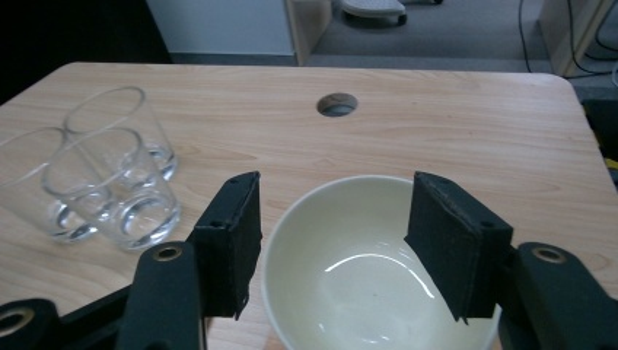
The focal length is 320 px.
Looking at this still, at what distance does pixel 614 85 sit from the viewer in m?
1.221

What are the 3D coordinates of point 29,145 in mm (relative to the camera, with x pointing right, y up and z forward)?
(-248, 26, 280)

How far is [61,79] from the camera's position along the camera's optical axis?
1.808ft

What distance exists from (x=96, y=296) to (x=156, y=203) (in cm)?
8.7

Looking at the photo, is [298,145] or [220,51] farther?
[220,51]

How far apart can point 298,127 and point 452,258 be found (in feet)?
0.971

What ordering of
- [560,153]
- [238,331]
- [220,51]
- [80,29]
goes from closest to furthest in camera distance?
[238,331] < [560,153] < [80,29] < [220,51]

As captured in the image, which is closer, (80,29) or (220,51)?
(80,29)

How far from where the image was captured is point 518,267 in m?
0.064

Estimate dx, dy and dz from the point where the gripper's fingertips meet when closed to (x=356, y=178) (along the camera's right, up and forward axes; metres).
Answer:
(0.022, 0.004, 0.092)

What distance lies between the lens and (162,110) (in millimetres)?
430

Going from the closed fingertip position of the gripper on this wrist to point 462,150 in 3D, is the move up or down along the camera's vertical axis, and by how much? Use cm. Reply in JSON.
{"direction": "up", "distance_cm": 2.9}

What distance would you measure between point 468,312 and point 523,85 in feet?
1.218

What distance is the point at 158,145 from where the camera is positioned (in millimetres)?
331

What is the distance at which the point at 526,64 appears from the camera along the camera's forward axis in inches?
53.17

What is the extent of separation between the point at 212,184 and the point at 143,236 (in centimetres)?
7.9

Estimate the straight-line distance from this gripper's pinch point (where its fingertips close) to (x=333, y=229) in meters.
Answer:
0.110

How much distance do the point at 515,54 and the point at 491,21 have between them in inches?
13.60

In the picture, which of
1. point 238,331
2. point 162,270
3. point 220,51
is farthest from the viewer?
point 220,51

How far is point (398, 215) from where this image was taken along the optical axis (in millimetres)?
209

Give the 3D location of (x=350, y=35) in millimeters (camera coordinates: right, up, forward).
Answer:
(238, 780, 1770)

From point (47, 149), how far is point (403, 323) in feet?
1.085

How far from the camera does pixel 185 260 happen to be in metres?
0.064

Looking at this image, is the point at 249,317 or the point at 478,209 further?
the point at 249,317

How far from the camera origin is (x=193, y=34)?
66.56 inches

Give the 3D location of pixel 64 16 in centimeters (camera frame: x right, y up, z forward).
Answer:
(-102.8, 66.8, 132.8)

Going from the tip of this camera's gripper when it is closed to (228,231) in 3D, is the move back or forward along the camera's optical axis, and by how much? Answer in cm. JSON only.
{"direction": "back", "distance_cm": 4.3}
